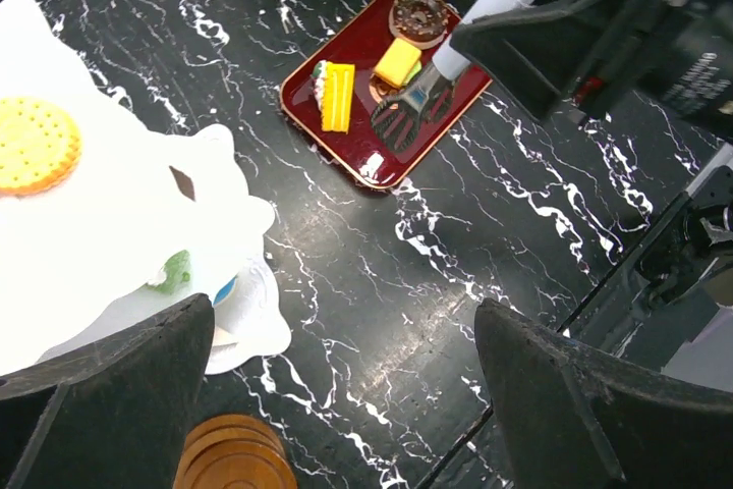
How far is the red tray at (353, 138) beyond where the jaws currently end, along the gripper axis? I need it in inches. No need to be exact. The red tray at (353, 138): 13 in.
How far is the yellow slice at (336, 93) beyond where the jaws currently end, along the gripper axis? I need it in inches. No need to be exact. The yellow slice at (336, 93): 14 in.
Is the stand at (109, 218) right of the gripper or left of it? Easy: left.
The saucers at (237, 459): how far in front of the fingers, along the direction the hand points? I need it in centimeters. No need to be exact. About 3 cm along the axis.
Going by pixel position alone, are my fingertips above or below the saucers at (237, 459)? In the photo, the fingertips are above the saucers at (237, 459).
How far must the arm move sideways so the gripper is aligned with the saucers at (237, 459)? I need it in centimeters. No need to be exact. 10 cm left, roughly.
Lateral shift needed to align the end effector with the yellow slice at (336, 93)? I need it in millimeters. About 12 mm left, I think.
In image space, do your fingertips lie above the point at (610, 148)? No.
